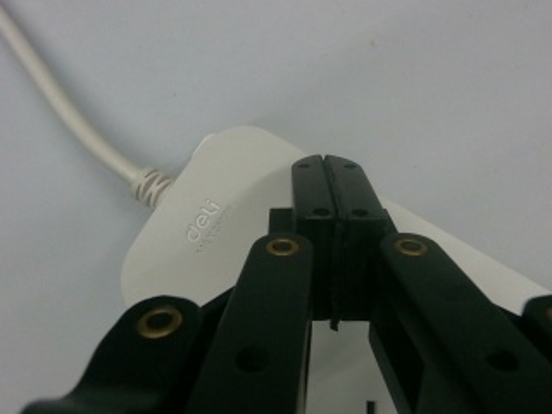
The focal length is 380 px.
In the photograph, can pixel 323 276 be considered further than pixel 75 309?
No

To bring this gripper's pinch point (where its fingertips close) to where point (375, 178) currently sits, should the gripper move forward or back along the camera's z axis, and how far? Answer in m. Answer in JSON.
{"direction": "forward", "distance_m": 0.031}

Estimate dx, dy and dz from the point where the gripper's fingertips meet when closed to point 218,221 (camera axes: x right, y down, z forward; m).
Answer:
(-0.033, 0.002, 0.003)

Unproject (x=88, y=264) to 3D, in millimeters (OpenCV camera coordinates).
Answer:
(-72, 22, 147)

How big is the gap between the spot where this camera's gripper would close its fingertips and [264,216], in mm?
19

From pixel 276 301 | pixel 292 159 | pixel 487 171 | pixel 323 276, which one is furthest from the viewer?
pixel 487 171

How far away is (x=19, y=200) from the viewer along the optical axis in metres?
0.157

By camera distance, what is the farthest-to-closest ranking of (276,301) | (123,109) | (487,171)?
(123,109)
(487,171)
(276,301)

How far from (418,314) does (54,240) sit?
143 mm

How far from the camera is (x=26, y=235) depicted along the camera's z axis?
15.3cm

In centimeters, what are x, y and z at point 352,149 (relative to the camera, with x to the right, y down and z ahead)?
(3.0, -2.3, 14.6)

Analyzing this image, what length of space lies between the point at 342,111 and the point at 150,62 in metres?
0.086

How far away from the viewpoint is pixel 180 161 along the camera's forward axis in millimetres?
153

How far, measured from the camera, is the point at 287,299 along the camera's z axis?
0.063m

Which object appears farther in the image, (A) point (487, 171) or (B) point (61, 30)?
(B) point (61, 30)

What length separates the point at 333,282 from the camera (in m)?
0.086

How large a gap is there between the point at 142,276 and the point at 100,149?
5.5cm

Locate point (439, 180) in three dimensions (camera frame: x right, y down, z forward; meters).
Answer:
(0.062, -0.010, 0.139)

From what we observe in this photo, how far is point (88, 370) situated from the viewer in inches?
2.11

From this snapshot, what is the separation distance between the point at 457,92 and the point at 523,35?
0.039m

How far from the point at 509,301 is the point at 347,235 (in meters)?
0.053

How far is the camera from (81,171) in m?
0.157

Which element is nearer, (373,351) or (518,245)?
(373,351)

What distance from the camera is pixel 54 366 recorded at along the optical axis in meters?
0.140

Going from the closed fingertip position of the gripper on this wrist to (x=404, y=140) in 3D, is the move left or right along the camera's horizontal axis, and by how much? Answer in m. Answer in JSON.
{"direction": "right", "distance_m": 0.034}

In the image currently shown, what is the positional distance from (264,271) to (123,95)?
0.127 metres

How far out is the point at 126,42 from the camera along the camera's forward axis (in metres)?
0.170
